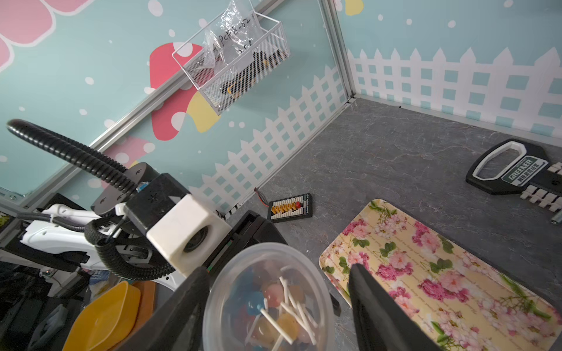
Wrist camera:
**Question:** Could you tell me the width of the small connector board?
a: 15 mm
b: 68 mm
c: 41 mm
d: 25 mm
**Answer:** b

